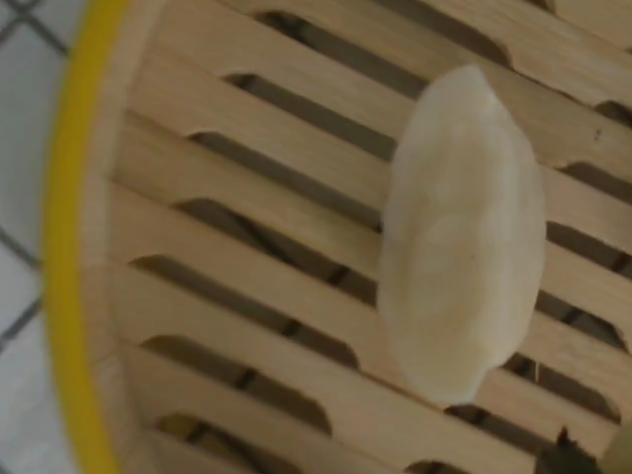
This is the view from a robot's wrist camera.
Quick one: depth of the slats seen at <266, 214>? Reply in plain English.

In this image, the depth of the slats seen at <266, 214> is roughly 7.6in.

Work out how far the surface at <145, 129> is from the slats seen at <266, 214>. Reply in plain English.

The distance of the surface at <145, 129> from the slats seen at <266, 214> is about 1.2in.

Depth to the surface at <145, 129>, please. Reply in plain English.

The camera is separated from the surface at <145, 129> by 7.7in.

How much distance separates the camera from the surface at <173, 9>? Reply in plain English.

The distance from the camera to the surface at <173, 9> is 7.8in.

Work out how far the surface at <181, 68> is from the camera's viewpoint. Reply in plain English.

The surface at <181, 68> sits 7.7in from the camera.

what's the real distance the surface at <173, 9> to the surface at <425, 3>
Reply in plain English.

Straight-line distance, the surface at <173, 9> to the surface at <425, 3>: 2.1in.

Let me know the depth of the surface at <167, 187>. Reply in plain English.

The distance from the camera to the surface at <167, 187> is 7.7in.

